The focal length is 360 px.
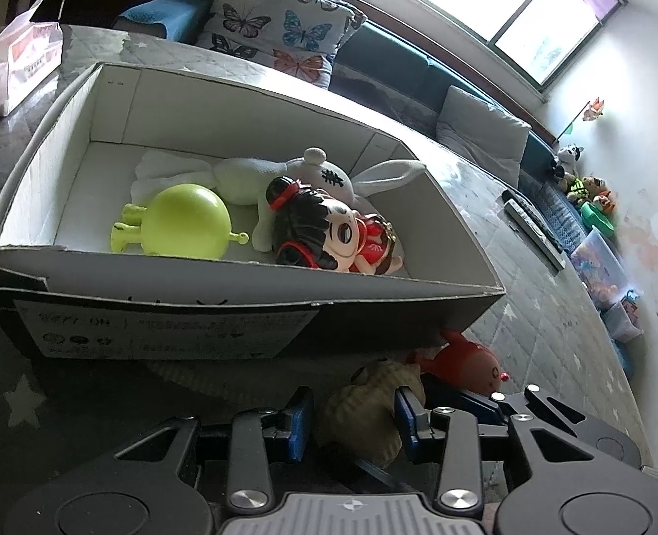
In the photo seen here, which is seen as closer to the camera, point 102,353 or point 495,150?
point 102,353

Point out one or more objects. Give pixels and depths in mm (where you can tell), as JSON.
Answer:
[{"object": "doll", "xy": [323, 229], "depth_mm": 203}, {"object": "green toy", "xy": [185, 220], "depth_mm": 161}, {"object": "tan peanut plush", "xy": [366, 404], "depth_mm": 149}, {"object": "white rabbit plush", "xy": [304, 171]}, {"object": "white paper bag", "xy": [7, 69]}, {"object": "butterfly cushion", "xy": [279, 20], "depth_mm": 1242}]

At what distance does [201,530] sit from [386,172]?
28.2 cm

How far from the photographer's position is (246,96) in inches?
9.94

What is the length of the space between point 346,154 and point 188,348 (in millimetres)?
240

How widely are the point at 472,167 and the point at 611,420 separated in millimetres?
512

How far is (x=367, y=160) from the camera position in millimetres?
336

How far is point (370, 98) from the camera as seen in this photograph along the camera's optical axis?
166.6cm

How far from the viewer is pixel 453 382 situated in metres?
0.198

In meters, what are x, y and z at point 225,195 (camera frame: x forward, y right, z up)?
(0.236, -0.070, 0.050)

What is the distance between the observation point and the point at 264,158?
0.300m

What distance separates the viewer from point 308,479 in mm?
154

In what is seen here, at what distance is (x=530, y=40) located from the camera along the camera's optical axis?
2.166 meters

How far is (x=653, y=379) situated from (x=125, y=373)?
86.59 inches

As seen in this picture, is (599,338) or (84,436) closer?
(84,436)

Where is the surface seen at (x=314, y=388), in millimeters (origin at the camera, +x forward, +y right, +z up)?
(194, -9, -67)

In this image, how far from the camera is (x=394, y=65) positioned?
1.643m

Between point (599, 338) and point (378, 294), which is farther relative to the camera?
point (599, 338)
